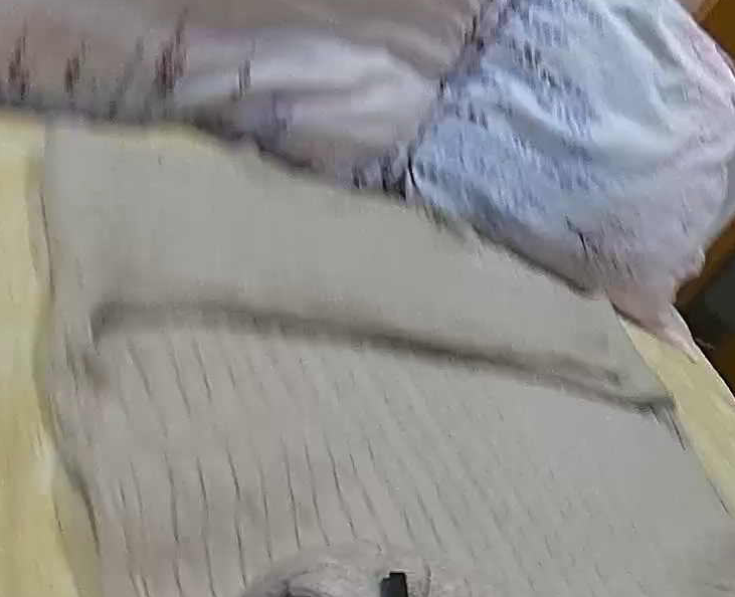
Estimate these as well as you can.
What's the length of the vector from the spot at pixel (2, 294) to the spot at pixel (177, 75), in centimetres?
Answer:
Around 23.4 cm
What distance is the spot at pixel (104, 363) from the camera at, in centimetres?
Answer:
Around 21.0 cm
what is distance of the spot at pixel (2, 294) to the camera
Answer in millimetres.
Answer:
Around 219 mm
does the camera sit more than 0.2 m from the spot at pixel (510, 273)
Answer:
Yes
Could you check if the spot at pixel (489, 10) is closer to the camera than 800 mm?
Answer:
Yes
